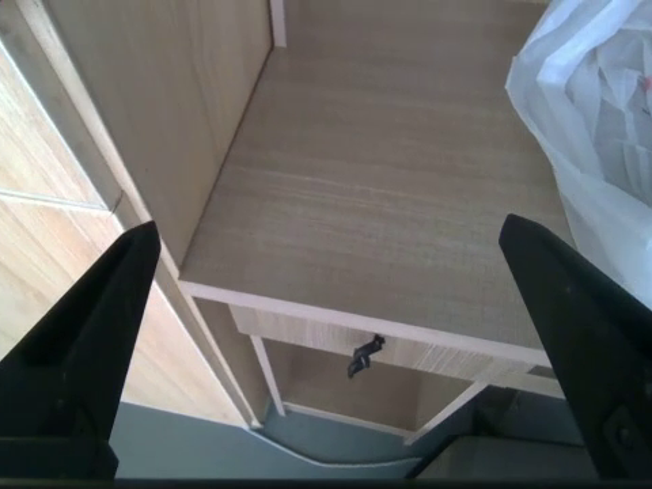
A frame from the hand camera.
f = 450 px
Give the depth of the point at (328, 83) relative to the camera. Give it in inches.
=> approximately 19.4 inches
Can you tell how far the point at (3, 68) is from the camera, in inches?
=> approximately 7.2 inches
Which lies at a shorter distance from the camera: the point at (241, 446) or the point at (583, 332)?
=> the point at (583, 332)
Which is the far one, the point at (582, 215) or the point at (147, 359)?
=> the point at (147, 359)
